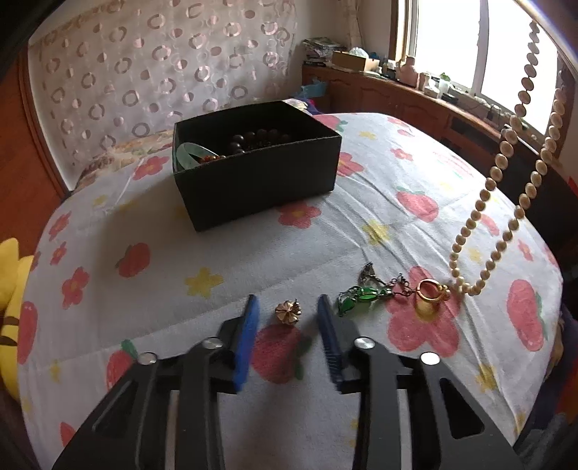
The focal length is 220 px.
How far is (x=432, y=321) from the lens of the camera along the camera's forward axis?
4.61 inches

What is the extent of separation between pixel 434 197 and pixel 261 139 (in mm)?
195

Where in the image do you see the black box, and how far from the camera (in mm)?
(253, 159), 139 mm

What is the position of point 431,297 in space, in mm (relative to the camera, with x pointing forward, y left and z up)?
(128, -98, -36)

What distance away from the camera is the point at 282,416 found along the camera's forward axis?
3.47 inches

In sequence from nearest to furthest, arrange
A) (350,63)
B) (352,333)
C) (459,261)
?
1. (352,333)
2. (459,261)
3. (350,63)

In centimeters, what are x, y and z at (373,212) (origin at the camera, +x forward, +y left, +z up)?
(18.1, -7.3, 2.9)

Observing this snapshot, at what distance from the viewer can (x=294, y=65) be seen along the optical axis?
160.4cm

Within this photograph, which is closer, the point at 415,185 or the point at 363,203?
the point at 363,203

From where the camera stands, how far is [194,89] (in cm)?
140.8

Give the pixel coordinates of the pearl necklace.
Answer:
[520,212]

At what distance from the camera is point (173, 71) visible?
46.65 inches

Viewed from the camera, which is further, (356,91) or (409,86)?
(356,91)

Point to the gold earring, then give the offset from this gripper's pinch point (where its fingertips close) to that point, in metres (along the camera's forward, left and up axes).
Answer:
(288,313), offset (-0.010, 0.000, -0.003)

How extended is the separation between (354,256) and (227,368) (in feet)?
0.378

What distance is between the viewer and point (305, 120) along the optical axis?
19.0 cm

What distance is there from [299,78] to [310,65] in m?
0.190

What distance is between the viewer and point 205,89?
1453 millimetres

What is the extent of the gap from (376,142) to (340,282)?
0.240 metres

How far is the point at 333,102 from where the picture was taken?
1.585 m

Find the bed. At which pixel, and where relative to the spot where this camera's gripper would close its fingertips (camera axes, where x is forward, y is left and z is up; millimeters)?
(253, 253), offset (23, 24, 29)
